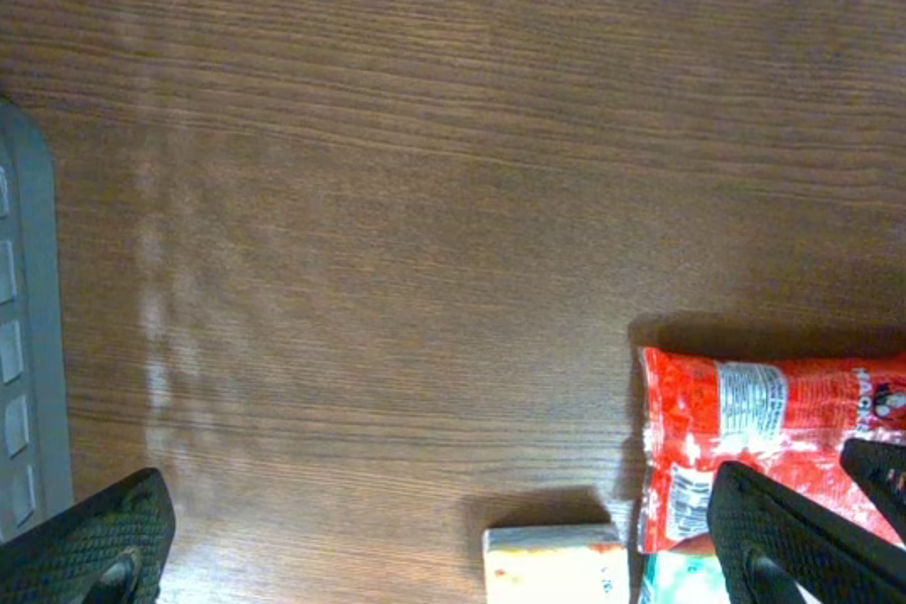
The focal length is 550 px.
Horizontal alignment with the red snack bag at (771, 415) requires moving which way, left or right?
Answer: right
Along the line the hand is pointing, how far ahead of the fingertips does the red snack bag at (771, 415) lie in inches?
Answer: 5.3 in
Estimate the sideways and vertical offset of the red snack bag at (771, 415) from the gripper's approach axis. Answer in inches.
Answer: right 6.1 in; down 3.5 in
